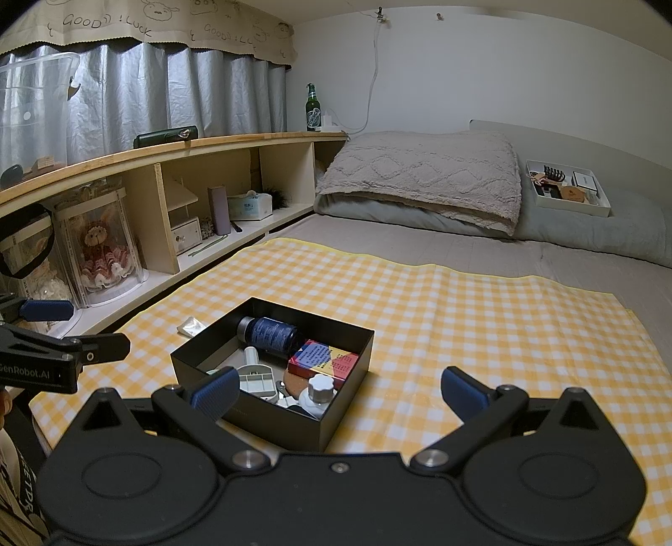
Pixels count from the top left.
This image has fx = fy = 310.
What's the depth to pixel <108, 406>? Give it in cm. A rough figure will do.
approx. 7 cm

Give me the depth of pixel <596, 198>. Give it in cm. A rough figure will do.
approx. 85 cm

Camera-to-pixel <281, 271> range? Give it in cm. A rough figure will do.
approx. 71 cm

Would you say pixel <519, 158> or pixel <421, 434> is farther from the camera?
pixel <519, 158>

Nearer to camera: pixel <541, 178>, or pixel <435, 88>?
pixel <541, 178>

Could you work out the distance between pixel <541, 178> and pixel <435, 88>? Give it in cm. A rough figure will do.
approx. 60 cm

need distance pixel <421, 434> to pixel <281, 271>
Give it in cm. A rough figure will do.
approx. 50 cm

